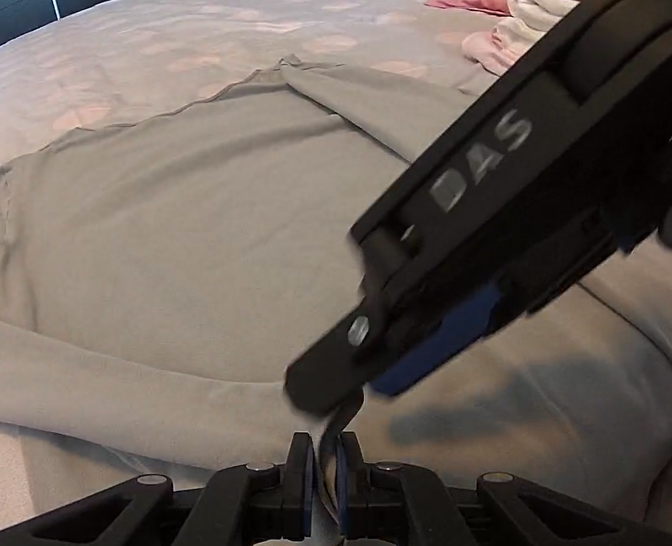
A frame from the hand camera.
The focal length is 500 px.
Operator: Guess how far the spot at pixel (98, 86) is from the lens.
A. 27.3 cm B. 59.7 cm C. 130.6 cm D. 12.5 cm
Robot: B.
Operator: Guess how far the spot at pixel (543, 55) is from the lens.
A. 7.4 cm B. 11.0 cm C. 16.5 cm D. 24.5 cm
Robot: A.
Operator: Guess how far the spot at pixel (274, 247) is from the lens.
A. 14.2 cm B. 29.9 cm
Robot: B.
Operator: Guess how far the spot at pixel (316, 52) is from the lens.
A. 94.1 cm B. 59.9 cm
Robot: B.
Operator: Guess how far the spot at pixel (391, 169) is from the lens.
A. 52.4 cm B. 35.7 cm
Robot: B.
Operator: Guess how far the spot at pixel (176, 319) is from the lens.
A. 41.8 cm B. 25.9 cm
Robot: B.
